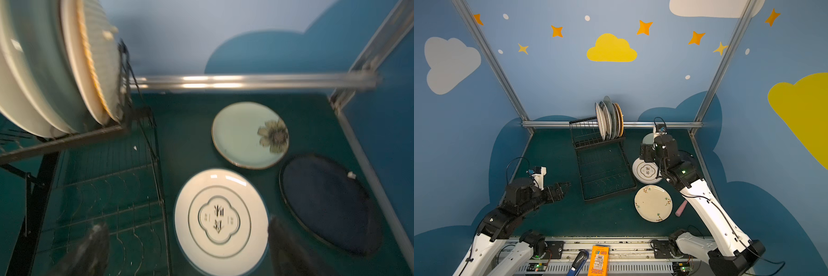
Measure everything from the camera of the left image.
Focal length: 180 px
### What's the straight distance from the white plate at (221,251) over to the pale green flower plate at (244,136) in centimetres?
Roughly 26.3 centimeters.

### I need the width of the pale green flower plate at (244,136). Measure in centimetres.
About 19.6 centimeters, judging by the image.

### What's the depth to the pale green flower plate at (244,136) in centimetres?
The camera is 48.4 centimeters from the pale green flower plate at (244,136).

